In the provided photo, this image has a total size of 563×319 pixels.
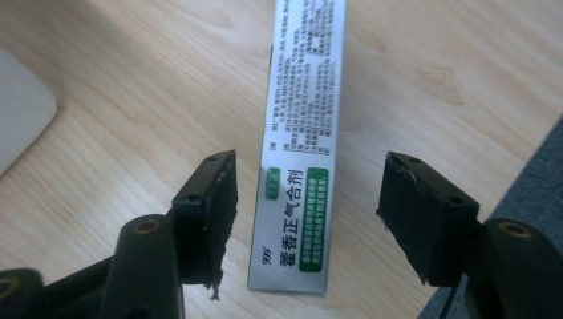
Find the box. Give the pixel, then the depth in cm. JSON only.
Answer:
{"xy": [302, 165], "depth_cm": 10.2}

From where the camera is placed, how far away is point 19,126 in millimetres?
171

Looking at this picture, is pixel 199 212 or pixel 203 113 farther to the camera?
pixel 203 113

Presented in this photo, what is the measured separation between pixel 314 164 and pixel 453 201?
4.5 cm

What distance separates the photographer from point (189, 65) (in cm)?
20.2

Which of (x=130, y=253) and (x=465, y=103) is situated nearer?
(x=130, y=253)

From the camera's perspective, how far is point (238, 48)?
0.204 m

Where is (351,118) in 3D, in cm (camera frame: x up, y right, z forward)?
(2.8, 4.9, 20.1)

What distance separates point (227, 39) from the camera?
0.205m

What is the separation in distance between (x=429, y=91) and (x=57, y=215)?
0.875 feet

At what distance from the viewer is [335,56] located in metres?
0.108

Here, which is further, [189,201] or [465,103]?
[465,103]

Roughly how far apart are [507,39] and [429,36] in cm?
5.9

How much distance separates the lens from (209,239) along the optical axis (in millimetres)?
72

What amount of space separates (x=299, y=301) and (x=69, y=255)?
151 millimetres

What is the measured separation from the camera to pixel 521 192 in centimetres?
83.4

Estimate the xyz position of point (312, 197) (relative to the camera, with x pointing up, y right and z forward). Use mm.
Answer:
(-13, 11, 102)

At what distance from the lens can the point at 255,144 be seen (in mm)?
197
